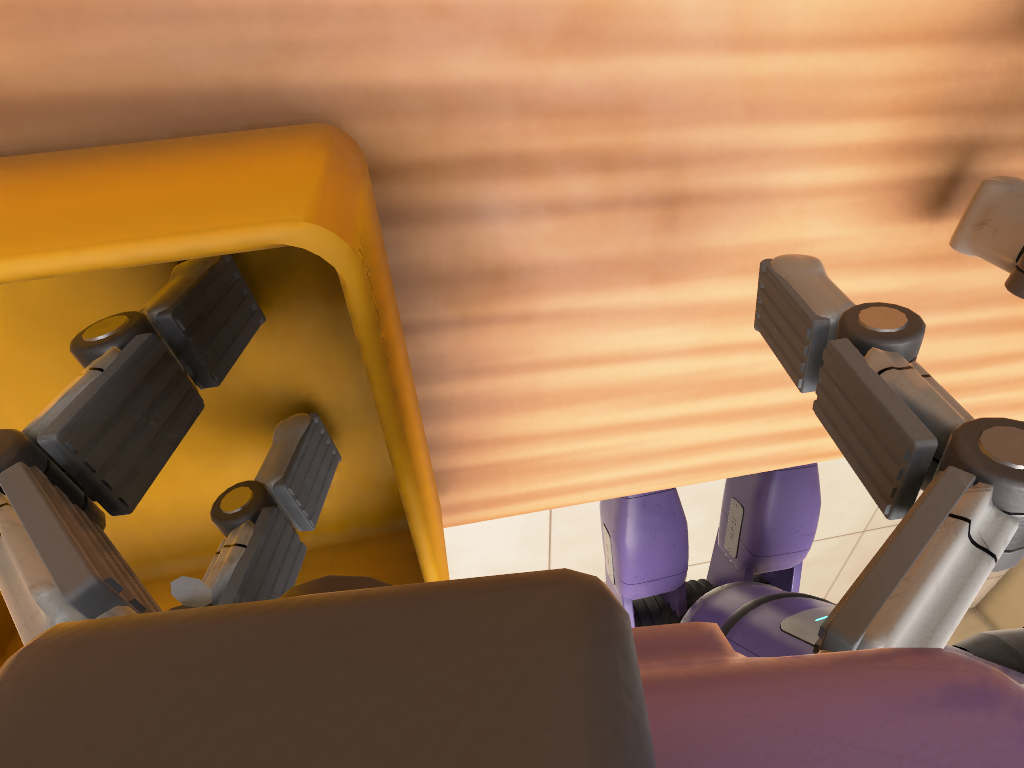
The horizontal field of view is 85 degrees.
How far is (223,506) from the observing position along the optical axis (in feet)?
0.473

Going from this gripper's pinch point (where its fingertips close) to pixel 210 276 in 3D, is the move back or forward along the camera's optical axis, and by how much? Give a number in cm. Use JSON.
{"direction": "back", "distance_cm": 2.4}

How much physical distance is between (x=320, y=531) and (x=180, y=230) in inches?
6.10

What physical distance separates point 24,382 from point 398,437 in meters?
0.120

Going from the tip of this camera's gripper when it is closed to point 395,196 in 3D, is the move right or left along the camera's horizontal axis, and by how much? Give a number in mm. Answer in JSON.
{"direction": "left", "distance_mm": 31}

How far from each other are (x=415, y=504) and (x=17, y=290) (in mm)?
114

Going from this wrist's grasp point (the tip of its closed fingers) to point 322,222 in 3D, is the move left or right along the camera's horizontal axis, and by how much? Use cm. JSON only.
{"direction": "left", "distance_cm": 3.0}

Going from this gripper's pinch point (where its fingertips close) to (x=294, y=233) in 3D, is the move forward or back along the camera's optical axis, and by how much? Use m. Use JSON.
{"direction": "back", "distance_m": 0.071}

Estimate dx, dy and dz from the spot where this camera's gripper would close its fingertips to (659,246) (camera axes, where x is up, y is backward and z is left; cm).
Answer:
(2.8, -1.7, -4.5)

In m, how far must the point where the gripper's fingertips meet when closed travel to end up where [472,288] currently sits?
0.023

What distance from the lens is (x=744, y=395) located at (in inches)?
8.62

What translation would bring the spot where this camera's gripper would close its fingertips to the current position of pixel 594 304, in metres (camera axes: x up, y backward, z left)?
(0.011, -0.026, -0.026)

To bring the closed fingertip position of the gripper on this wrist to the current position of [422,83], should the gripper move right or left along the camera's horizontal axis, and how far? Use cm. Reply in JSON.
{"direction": "left", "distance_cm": 2.2}

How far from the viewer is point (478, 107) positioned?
13.7cm

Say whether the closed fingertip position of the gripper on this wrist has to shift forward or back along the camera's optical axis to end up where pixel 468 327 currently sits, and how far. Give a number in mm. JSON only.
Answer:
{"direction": "forward", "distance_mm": 22}

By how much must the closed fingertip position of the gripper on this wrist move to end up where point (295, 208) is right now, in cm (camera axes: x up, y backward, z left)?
(1.3, 6.7, 3.4)

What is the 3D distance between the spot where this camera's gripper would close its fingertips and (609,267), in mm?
41

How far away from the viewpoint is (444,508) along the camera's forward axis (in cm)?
22.5

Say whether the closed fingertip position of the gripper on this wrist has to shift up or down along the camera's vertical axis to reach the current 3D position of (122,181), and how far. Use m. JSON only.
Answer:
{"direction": "up", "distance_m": 0.023}

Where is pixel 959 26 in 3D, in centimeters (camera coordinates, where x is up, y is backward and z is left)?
(9.5, -14.8, -11.9)
